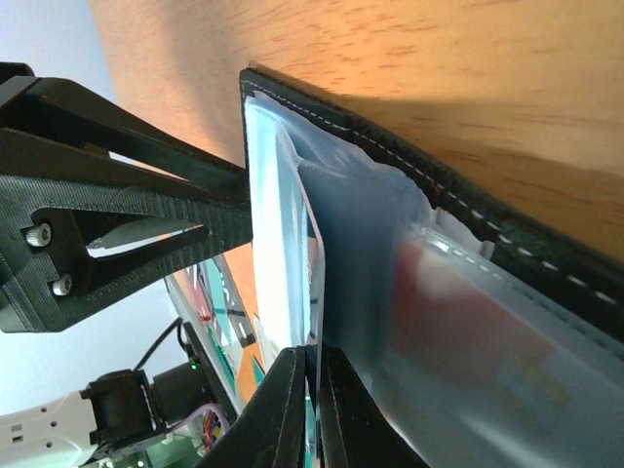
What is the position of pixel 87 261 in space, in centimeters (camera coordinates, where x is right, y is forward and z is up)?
(-7.7, 13.2, -1.1)

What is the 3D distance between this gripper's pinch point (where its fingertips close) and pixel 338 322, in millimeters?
16

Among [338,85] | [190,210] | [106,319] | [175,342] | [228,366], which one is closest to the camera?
[338,85]

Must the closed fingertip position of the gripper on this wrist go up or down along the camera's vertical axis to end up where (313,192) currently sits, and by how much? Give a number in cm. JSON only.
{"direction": "up", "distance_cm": 4.3}

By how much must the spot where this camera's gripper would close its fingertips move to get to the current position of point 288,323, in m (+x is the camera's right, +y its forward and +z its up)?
(-0.009, 0.049, -0.001)

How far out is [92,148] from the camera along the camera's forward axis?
0.444ft

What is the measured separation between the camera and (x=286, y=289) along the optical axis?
0.138 metres

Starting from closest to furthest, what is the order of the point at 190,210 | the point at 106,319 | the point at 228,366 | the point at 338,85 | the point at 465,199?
the point at 465,199, the point at 338,85, the point at 190,210, the point at 228,366, the point at 106,319

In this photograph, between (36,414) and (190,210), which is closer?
(190,210)

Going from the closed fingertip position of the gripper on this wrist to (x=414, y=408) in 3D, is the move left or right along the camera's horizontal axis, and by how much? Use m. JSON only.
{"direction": "right", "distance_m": 0.025}

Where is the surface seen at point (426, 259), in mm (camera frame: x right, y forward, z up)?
(22, 73, -5)

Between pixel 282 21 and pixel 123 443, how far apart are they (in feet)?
1.527

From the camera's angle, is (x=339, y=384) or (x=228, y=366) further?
(x=228, y=366)

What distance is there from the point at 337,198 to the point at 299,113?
2.5cm

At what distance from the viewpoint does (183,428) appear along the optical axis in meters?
0.461

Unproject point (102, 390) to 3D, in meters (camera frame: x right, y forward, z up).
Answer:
(-0.229, 0.421, -0.177)

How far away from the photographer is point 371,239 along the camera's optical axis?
86 mm

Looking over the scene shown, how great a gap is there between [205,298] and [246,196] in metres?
0.224

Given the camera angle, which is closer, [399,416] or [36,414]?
[399,416]

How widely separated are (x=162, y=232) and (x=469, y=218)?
0.432 ft

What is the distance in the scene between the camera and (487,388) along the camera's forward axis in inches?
2.75

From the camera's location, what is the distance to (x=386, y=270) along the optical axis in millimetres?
85

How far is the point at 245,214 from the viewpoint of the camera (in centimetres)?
12.9

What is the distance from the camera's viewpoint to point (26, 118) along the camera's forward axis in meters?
0.123

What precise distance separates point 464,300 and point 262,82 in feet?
0.263

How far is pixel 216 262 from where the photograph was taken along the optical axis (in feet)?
0.841

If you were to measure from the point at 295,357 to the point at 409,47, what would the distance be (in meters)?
0.066
